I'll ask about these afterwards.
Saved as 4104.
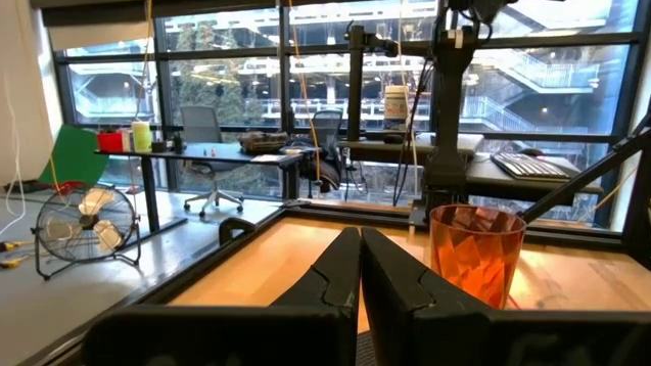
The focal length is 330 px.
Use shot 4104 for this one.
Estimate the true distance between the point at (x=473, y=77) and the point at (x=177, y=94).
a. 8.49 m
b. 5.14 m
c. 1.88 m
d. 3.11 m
d. 3.11 m
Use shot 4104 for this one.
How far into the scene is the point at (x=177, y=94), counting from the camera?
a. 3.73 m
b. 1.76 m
a. 3.73 m
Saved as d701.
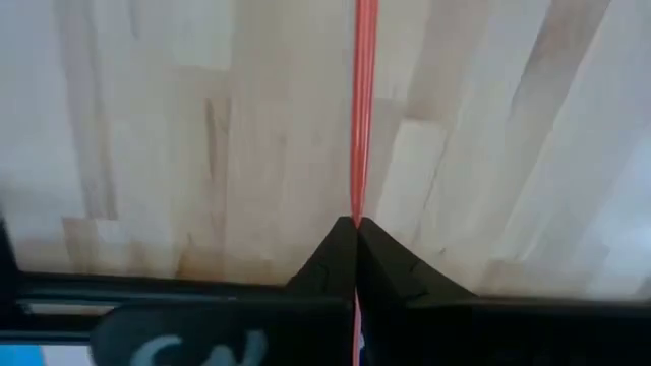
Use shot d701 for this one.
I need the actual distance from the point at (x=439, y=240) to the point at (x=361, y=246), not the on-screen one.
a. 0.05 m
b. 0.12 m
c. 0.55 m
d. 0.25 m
d. 0.25 m
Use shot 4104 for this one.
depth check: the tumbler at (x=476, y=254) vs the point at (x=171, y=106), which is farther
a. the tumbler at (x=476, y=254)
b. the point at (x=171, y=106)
b. the point at (x=171, y=106)
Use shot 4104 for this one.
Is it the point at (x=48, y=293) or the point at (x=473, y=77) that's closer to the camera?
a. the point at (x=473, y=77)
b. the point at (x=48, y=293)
b. the point at (x=48, y=293)
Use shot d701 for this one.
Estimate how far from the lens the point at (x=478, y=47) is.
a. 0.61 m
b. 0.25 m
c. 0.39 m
b. 0.25 m
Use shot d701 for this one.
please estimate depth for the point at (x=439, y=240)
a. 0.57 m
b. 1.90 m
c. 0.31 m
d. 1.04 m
c. 0.31 m
